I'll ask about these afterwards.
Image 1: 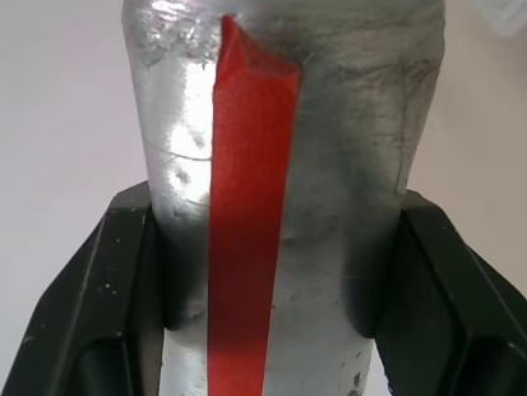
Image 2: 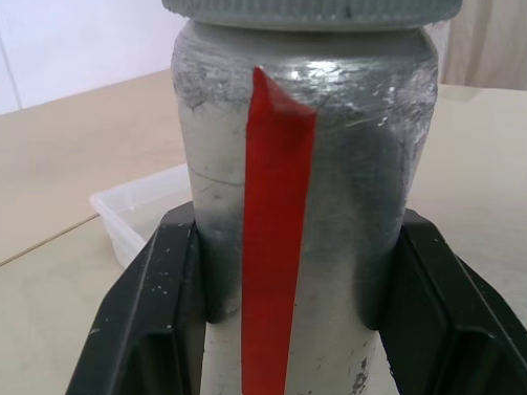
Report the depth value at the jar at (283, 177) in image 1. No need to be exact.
roughly 6 cm

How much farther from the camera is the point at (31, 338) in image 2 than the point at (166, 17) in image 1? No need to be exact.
15 cm

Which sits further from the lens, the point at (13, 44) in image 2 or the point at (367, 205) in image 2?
the point at (13, 44) in image 2

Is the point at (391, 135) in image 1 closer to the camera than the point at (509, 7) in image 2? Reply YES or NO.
YES

